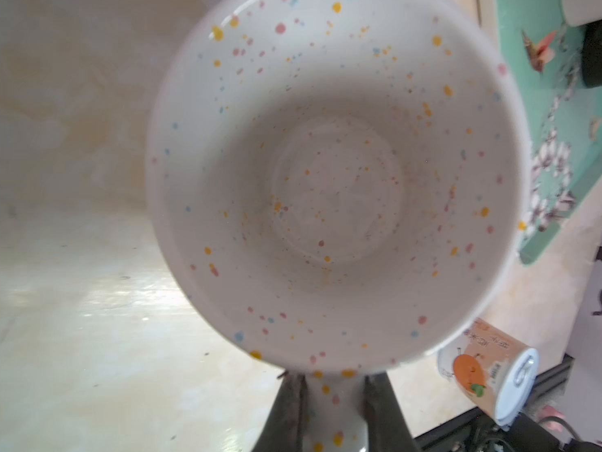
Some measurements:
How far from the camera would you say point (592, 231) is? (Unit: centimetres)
43.8 cm
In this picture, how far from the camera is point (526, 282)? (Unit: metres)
0.350 m
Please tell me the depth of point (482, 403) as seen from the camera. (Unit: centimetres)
24.6 cm
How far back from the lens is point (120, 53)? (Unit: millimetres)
115 mm
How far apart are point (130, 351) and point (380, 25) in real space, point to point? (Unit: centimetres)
16.8 cm
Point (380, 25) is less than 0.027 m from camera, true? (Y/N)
N
